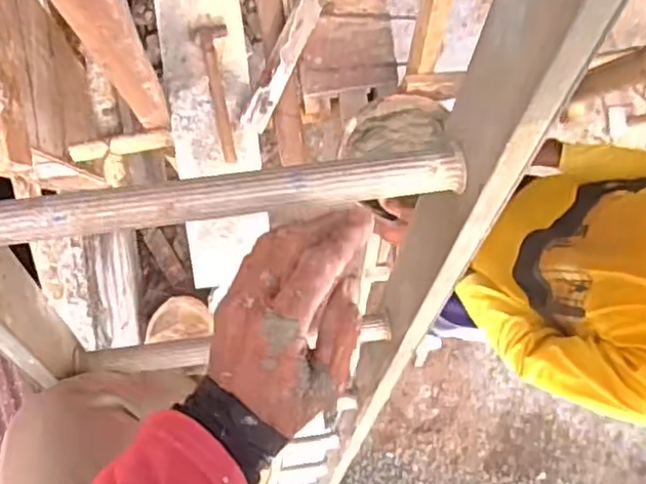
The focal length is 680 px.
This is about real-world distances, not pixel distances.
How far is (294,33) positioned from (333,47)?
0.336ft

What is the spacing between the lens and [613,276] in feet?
3.56

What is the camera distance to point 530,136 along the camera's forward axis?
1.331 feet

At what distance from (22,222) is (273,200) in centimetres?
16.6

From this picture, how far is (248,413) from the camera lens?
38.9 centimetres

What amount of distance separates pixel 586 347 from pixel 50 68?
1.29 m

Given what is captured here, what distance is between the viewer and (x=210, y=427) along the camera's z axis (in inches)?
15.12

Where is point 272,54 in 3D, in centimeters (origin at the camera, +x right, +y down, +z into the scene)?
(-11.3, -40.1, 148.4)

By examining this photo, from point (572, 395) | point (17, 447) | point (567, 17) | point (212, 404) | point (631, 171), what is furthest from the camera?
point (631, 171)

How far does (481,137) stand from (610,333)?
69.3 centimetres

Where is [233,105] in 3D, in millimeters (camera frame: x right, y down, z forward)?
(-200, -298, 1494)

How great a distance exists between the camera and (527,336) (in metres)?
1.19

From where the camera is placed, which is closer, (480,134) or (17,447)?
(480,134)

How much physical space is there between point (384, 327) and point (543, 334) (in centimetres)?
52.5

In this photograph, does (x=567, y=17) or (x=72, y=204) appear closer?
(x=567, y=17)

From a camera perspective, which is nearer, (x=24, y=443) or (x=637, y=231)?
(x=24, y=443)

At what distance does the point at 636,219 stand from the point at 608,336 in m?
0.26

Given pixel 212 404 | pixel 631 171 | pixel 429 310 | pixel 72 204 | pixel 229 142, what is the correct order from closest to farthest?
pixel 212 404 → pixel 72 204 → pixel 429 310 → pixel 631 171 → pixel 229 142

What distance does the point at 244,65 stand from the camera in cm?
151.0

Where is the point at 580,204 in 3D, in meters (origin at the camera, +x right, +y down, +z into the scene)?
(0.489, -0.070, 1.358)

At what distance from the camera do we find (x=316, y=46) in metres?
1.53

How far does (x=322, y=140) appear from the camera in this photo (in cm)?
158.3

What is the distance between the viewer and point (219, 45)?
1.48 metres
